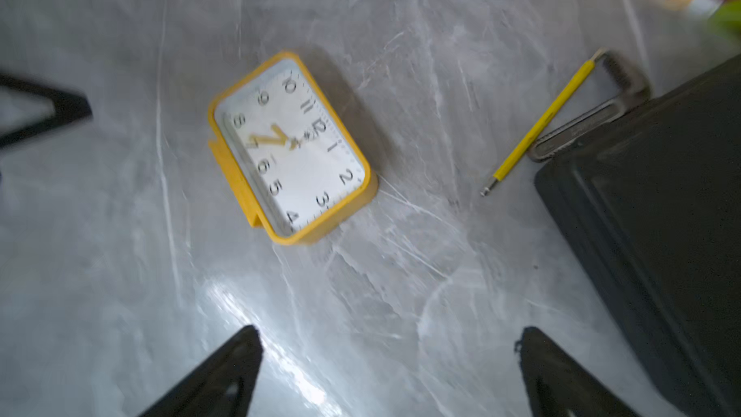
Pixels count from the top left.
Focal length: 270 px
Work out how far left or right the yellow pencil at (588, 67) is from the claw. right by 19 centimeters
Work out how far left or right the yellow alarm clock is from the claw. left by 8 centimeters
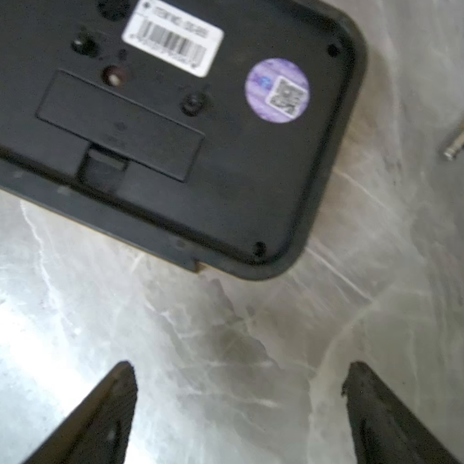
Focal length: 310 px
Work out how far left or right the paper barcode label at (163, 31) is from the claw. left by 3 centimeters
